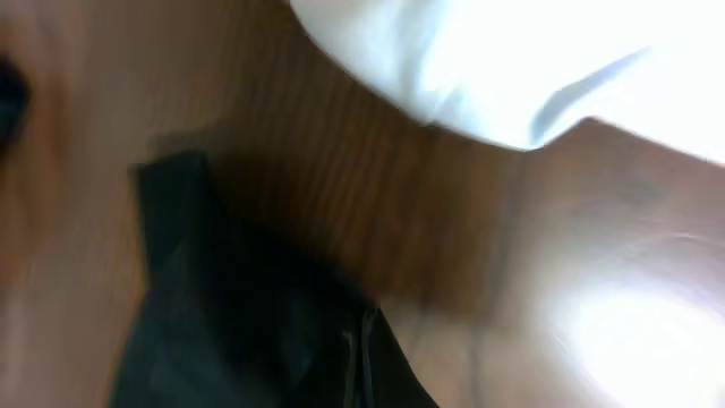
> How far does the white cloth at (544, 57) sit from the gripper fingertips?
I'd put it at 8.3 cm.
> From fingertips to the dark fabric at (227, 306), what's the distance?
It's 6.0 cm.
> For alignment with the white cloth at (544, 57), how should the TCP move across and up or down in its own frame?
Go 4.4 cm right and 6.6 cm up.
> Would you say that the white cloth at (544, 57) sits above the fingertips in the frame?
Yes.
